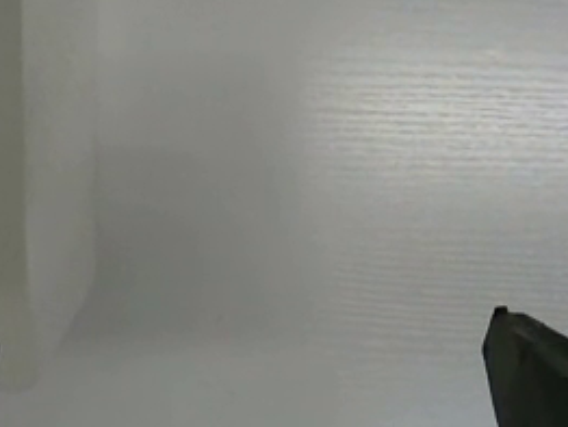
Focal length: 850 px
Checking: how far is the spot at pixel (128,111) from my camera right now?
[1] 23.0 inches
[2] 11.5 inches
[2] 11.5 inches
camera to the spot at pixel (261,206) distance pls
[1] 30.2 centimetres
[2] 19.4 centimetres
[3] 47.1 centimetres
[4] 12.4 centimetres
[1] 30.2 centimetres
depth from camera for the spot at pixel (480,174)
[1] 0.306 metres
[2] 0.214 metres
[1] 0.306 metres
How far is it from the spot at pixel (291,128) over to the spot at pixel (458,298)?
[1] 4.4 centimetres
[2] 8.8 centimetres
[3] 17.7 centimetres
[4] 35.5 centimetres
[2] 8.8 centimetres
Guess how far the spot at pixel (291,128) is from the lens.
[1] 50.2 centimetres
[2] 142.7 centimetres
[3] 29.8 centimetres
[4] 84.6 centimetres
[3] 29.8 centimetres
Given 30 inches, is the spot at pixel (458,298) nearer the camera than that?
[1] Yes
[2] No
[1] Yes
